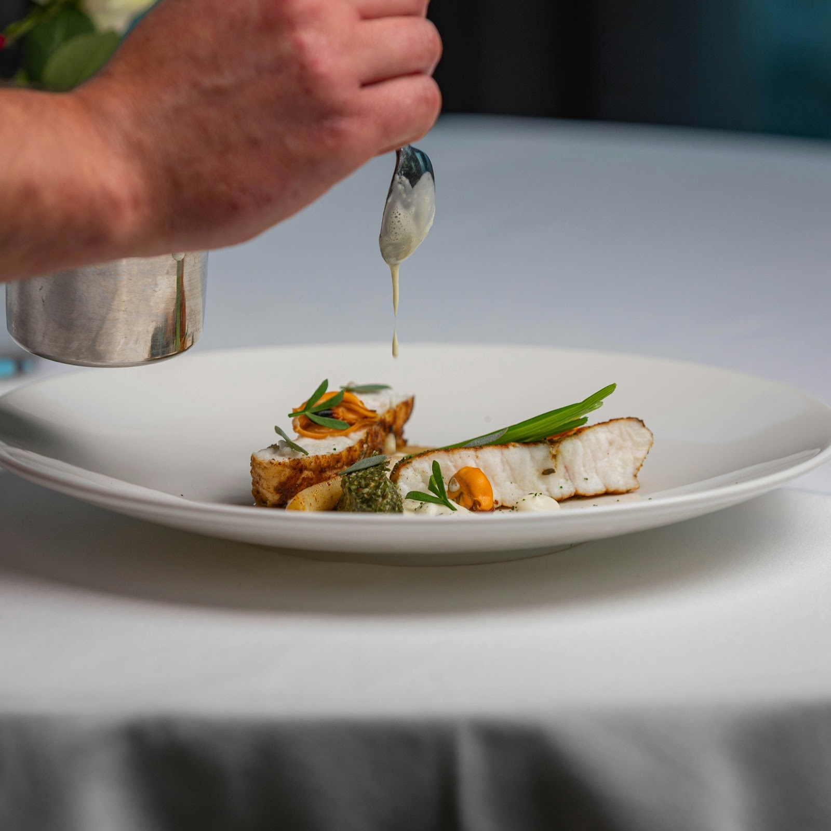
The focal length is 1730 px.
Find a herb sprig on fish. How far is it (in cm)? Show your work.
Pixel: (542, 424)
Edges: (440, 448), (617, 386)
Size in pixels = √((617 - 440)² + (448 - 386)²) = 188 px
True size ≈ 6.6 cm
Depth = focal length · true size / size in pixels = 1730 · 6.6 / 188 = 60.7 cm
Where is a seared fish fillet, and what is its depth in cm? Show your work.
Pixel: (544, 463)
Edges: (390, 476), (646, 453)
Size in pixels = √((646 - 390)² + (476 - 453)²) = 257 px
True size ≈ 9.0 cm
Depth = focal length · true size / size in pixels = 1730 · 9.0 / 257 = 60.6 cm
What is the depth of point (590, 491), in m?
0.602
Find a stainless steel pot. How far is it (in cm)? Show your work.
Pixel: (112, 311)
Edges: (8, 324), (203, 299)
Size in pixels = √((203 - 8)² + (324 - 299)²) = 197 px
True size ≈ 6.9 cm
Depth = focal length · true size / size in pixels = 1730 · 6.9 / 197 = 60.6 cm
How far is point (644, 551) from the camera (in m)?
0.553
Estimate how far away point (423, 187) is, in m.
0.586
